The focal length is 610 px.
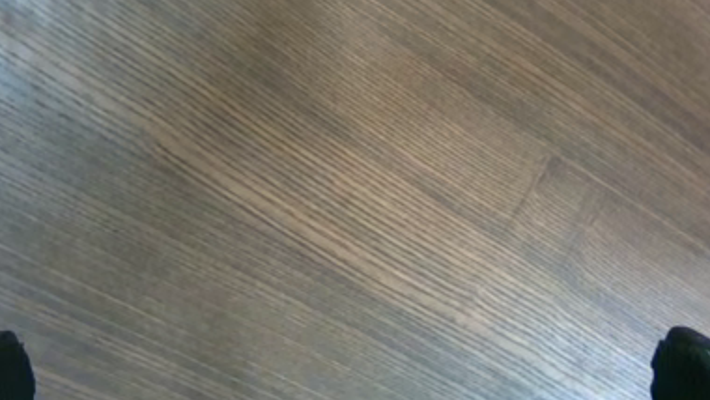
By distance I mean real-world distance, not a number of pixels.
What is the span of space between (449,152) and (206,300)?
4.94 inches

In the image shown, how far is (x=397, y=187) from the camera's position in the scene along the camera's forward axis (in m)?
0.28

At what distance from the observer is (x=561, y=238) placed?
299mm

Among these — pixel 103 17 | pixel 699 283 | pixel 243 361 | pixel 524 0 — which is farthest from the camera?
pixel 699 283

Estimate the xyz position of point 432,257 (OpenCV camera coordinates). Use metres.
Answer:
(0.035, 0.026, 0.281)

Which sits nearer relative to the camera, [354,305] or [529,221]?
[354,305]

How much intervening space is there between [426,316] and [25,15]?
0.692ft

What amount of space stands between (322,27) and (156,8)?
2.75 inches

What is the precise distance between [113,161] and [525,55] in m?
0.19

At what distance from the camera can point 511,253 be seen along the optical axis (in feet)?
0.96

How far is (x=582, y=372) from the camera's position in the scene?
1.006 ft

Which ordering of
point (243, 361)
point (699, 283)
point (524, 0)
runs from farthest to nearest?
point (699, 283) → point (524, 0) → point (243, 361)

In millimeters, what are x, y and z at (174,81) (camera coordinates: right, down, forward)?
(-74, -49, 245)

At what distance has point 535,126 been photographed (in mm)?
292

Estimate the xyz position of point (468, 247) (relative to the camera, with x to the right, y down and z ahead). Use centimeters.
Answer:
(5.2, 2.2, 28.6)

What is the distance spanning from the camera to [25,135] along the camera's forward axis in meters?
0.23

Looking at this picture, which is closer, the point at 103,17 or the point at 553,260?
the point at 103,17

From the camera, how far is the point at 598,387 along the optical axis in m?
0.31

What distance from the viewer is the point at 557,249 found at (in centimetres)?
29.9

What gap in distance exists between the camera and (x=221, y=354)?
258 millimetres

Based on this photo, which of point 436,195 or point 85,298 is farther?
point 436,195

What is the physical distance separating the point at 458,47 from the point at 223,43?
4.24 inches

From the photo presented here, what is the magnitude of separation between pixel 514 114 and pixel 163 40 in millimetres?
163
